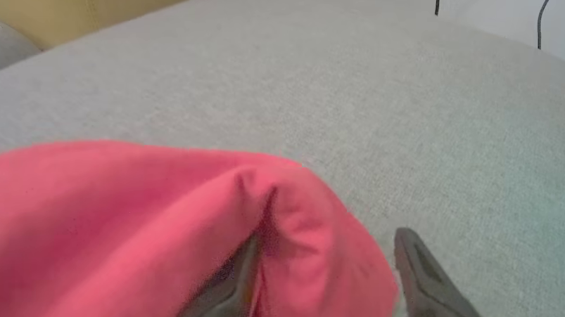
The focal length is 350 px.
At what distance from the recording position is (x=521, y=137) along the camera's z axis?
0.818 feet

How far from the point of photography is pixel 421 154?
232 mm

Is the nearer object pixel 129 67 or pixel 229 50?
pixel 129 67

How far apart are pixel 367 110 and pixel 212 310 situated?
0.23 meters

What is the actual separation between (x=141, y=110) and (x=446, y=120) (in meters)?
0.22

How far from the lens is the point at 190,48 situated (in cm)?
35.0

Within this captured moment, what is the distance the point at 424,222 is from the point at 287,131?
0.11 m

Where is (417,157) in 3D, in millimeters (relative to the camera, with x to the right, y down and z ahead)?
(92, -1, 229)

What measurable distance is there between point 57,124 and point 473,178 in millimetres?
272

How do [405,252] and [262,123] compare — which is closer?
[405,252]

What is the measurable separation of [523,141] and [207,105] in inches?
9.35

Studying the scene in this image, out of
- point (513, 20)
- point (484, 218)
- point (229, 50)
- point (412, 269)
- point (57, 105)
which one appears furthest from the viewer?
point (513, 20)

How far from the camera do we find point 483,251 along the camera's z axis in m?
0.17

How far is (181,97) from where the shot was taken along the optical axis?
0.889ft

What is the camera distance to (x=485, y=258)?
16.4 centimetres

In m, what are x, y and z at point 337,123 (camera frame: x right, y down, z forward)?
(0.040, -0.025, 0.254)

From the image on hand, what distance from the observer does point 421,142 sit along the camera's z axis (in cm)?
24.2

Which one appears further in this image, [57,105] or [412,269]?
[57,105]

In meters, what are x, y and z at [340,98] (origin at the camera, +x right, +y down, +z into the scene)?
(0.047, -0.048, 0.284)

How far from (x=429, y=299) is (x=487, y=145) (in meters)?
0.21

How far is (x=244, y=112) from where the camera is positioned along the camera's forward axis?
257 mm

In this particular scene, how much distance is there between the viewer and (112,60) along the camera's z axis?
0.33 m

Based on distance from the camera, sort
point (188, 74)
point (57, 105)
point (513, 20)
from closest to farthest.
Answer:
1. point (57, 105)
2. point (188, 74)
3. point (513, 20)
